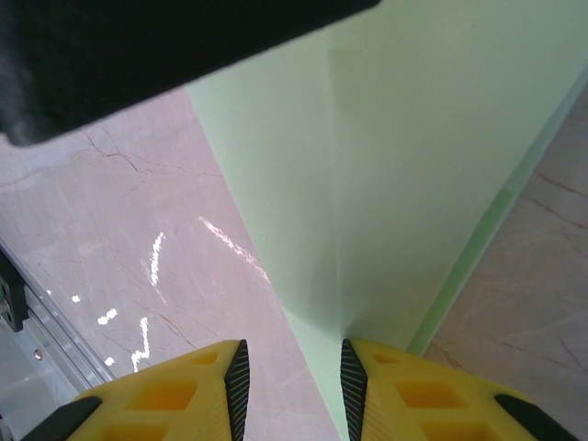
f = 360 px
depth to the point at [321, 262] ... 10 centimetres
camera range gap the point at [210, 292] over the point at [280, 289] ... 2 centimetres
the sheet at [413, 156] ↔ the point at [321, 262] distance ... 4 centimetres
